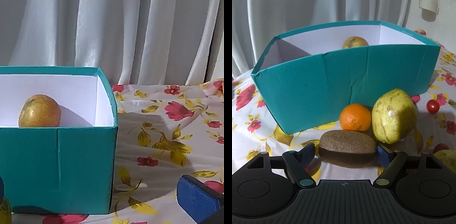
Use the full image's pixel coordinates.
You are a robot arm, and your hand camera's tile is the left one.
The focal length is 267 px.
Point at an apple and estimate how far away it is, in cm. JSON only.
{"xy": [39, 115], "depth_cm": 38.7}
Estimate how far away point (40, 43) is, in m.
0.559
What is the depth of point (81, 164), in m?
0.249
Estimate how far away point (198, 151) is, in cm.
40.4
